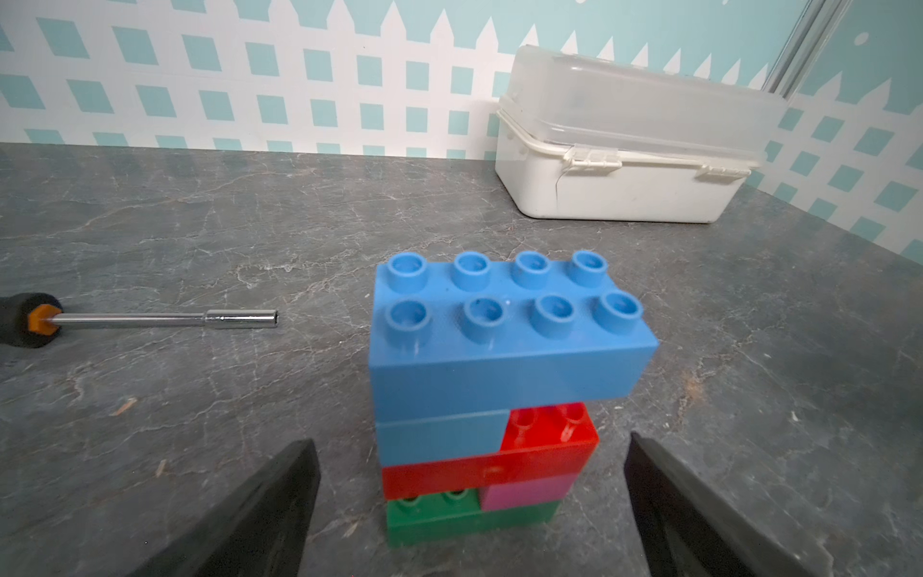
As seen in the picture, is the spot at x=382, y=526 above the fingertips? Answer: No.
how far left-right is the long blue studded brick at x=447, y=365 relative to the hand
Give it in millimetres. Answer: From here, 4 mm left.
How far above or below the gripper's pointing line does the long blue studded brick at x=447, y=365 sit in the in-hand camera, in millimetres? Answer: A correction of 45 mm up.
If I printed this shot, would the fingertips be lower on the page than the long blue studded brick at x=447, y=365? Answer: Yes.
